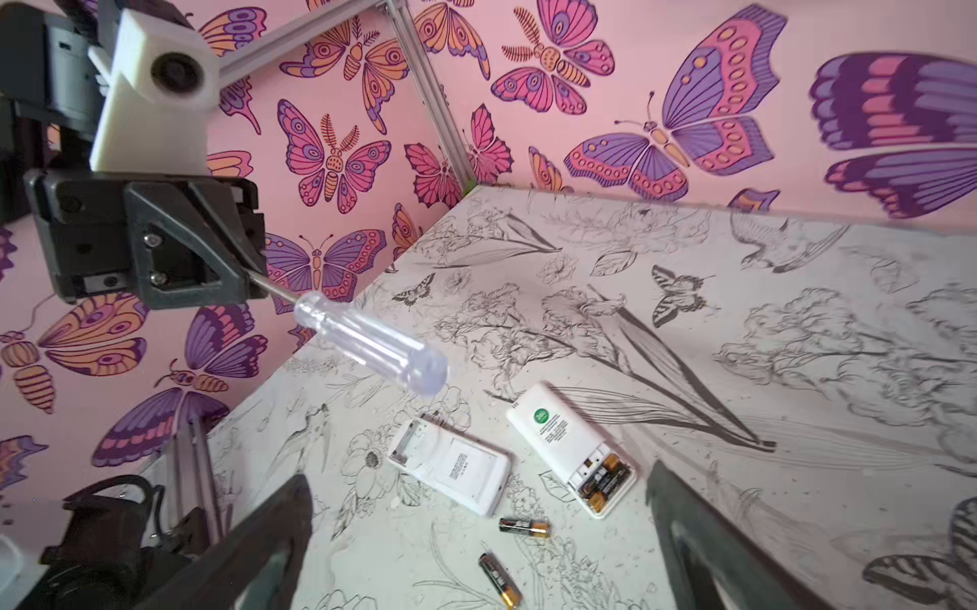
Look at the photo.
1. Along the gripper's forward direction, how far do the fingertips have left to the loaded remote near x=568, y=444?
~16.8 centimeters
2. The empty remote near x=454, y=470 within 14 centimeters of the fingers' ends?
Nope
3. How far to the side of the end effector does the loaded remote near x=568, y=444 lie?
8.6 centimeters right
